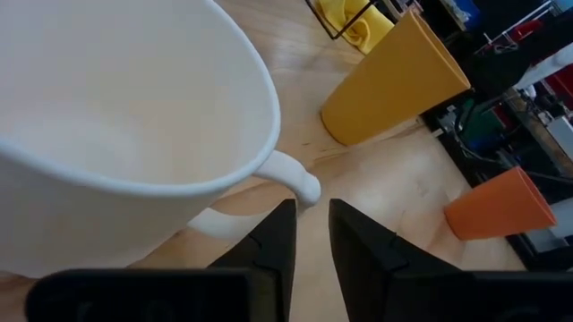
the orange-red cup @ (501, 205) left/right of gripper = right
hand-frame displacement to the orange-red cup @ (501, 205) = 254 mm right, 114 mm down, 222 mm forward
